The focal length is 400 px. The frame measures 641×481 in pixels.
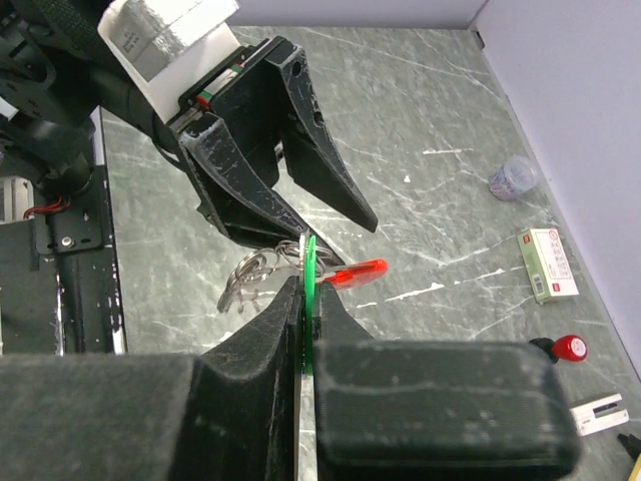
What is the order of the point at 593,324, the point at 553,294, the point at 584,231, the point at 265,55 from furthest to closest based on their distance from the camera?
1. the point at 584,231
2. the point at 593,324
3. the point at 553,294
4. the point at 265,55

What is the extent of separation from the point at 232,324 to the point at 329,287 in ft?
1.27

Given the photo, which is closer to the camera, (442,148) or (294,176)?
(294,176)

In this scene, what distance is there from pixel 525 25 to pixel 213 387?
893 millimetres

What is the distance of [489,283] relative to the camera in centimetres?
61.0

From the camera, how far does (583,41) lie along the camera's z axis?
63.7 centimetres

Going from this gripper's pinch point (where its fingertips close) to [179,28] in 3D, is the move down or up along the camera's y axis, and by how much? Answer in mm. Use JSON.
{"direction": "up", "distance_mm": 95}

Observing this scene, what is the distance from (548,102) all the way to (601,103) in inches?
3.93

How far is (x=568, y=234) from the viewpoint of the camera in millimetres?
698

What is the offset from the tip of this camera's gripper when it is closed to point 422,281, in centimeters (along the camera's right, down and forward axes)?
(14.2, 4.7, 43.2)

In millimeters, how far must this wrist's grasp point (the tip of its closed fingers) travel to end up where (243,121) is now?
116

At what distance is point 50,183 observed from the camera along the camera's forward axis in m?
0.45

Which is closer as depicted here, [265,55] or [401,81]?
[265,55]

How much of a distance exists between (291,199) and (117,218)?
230 mm

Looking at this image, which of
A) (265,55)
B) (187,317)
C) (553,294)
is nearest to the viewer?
(265,55)

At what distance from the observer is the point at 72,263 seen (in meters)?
0.46

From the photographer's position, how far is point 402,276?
575 millimetres

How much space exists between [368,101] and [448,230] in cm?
26.0

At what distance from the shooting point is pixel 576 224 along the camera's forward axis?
0.70 m

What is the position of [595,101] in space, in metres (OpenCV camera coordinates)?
(0.436, -0.222, 0.635)

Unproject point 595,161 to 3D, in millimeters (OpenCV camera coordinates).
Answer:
(447, -127, 652)

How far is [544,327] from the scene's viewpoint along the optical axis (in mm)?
608

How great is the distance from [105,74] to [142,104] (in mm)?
32

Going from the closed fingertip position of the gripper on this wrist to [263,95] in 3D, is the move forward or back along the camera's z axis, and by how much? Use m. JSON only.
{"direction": "forward", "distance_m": 0.071}

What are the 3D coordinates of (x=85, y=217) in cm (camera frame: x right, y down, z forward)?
(-30.0, -2.4, 48.3)

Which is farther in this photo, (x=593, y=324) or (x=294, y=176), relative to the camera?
(x=593, y=324)

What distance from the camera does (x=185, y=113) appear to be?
0.20 m
